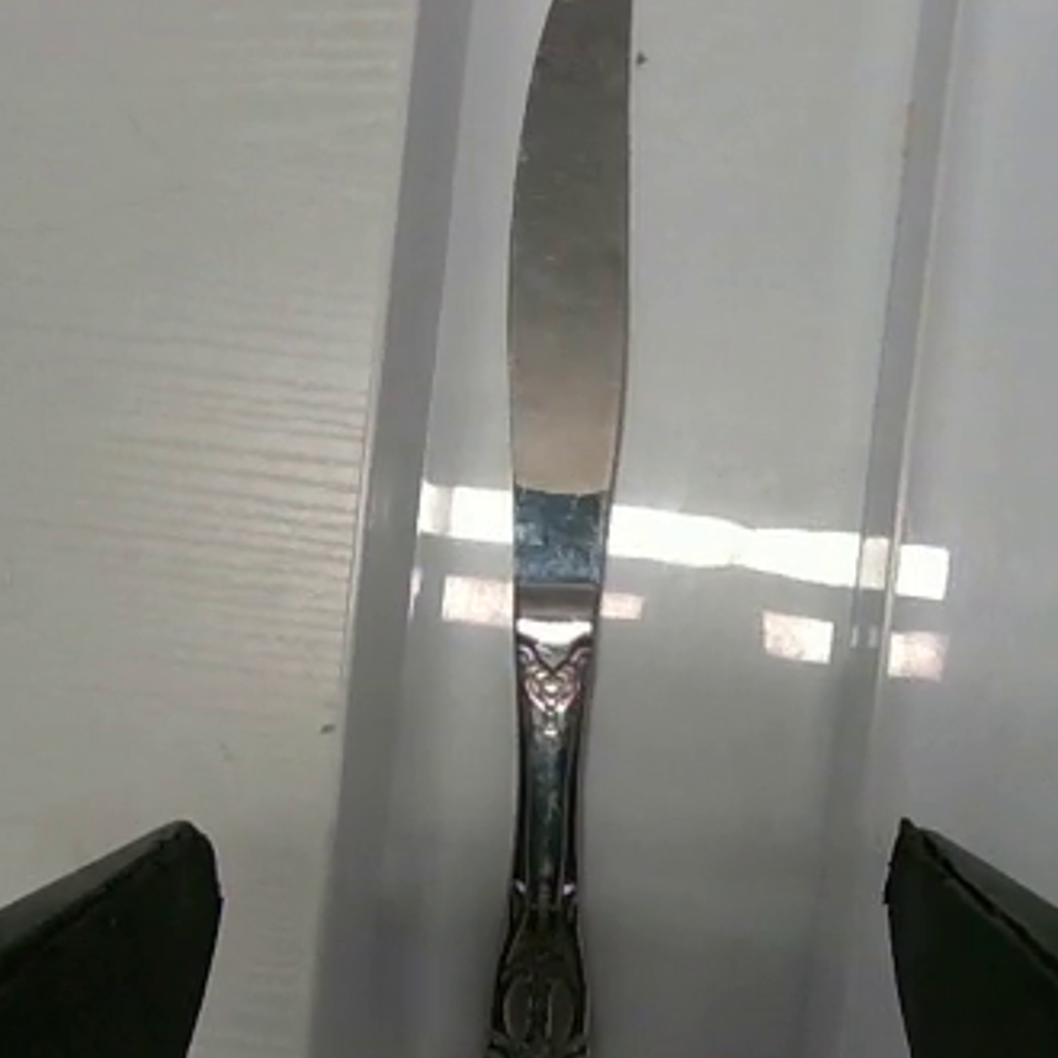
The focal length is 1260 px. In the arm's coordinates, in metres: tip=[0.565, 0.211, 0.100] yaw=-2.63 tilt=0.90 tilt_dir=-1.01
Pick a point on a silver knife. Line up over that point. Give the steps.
Silver knife: at (553, 668)
Going straight down, the gripper lands at: (591, 816)
Gap right in the picture ≈ -0.006 m
Gap up in the picture ≈ 0.025 m
Picture right, in the arm's axes = (cos(yaw), sin(yaw)) = (cos(-2.63), sin(-2.63)) = (-0.872, -0.490)
Picture up, in the arm's axes = (-sin(yaw), cos(yaw)) = (0.490, -0.872)
Move = gap right * picture right + gap up * picture up = -0.006 * (-0.872, -0.490) + 0.025 * (0.490, -0.872) = (0.017, -0.019) m
Target = tip + move = (0.565, 0.211) + (0.017, -0.019) = (0.582, 0.192) m
Distance to move = sqrt(0.017^2 + (-0.019)^2) = 0.025 m
Already lined up (within 0.02 m)? 0.025 >= 0.02, so no
